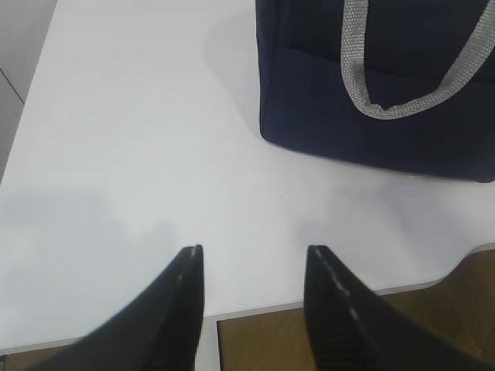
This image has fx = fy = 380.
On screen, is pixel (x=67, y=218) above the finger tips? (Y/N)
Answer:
Y
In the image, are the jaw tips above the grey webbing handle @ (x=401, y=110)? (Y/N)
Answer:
N
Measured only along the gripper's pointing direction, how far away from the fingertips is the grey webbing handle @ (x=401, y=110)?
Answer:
125 mm
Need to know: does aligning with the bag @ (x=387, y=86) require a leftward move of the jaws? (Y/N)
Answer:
N
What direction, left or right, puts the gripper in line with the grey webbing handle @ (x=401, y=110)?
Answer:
right
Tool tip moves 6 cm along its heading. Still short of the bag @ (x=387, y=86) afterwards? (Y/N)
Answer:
Y
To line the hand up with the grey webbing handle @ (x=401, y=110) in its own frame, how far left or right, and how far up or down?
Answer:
right: 87 mm, up: 29 mm
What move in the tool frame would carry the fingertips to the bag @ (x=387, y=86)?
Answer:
right: 79 mm, up: 43 mm, forward: 130 mm
